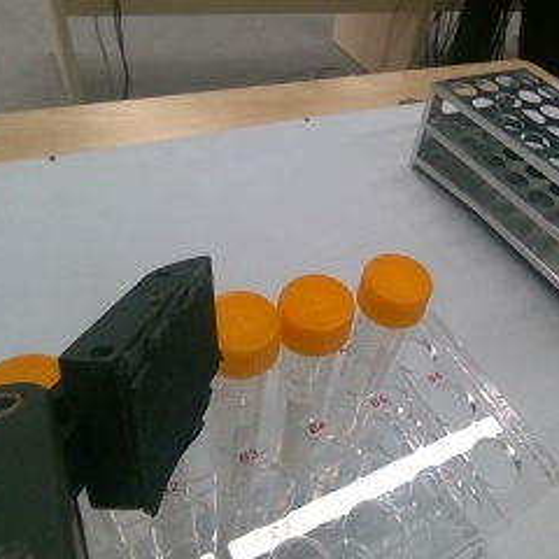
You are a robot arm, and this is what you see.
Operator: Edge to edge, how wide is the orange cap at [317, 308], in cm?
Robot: 1.9 cm.
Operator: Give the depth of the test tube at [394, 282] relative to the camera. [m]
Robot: 0.145 m.
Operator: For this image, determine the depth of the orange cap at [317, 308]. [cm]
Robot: 13.5 cm.
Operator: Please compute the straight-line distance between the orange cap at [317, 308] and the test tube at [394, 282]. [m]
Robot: 0.025 m.
